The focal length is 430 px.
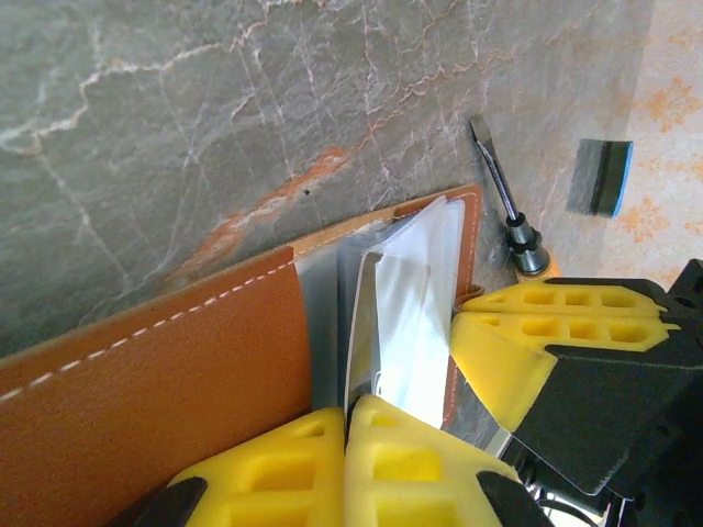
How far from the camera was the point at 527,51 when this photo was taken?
18.1 cm

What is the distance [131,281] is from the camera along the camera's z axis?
66mm

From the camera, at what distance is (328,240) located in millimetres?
100

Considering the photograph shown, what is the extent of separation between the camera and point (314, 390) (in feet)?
0.339

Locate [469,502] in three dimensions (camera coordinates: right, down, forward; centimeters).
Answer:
(1.6, 3.1, 5.6)

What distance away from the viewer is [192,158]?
70 mm

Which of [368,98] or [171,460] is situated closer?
[171,460]

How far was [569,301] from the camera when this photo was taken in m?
0.156

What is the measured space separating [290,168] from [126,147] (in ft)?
0.109

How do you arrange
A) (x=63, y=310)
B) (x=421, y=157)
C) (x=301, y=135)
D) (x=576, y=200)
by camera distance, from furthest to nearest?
(x=576, y=200), (x=421, y=157), (x=301, y=135), (x=63, y=310)

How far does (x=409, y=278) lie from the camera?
0.123 m

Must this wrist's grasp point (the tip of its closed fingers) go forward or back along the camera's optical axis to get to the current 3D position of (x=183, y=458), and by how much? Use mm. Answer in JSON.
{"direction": "back", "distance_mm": 24}

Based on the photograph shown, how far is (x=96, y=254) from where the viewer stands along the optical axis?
61 millimetres

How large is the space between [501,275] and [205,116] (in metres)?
0.186

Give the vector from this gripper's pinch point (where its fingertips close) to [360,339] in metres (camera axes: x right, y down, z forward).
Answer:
(0.002, -0.017, 0.006)

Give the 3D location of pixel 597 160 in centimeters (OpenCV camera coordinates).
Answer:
(22.1, -9.1, 37.7)

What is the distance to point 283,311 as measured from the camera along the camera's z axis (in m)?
0.082

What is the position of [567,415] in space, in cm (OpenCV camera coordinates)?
(6.8, 4.6, 13.1)

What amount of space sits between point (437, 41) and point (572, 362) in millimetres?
99

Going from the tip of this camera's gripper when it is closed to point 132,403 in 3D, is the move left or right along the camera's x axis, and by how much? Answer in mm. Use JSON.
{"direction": "left", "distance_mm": 32}

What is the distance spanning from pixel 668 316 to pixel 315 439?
122 millimetres

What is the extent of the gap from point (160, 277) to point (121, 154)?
0.020m

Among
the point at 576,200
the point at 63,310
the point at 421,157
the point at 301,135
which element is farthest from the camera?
the point at 576,200

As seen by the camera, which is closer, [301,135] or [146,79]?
[146,79]

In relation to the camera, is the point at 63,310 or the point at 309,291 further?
the point at 309,291

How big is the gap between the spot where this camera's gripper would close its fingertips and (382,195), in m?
0.059
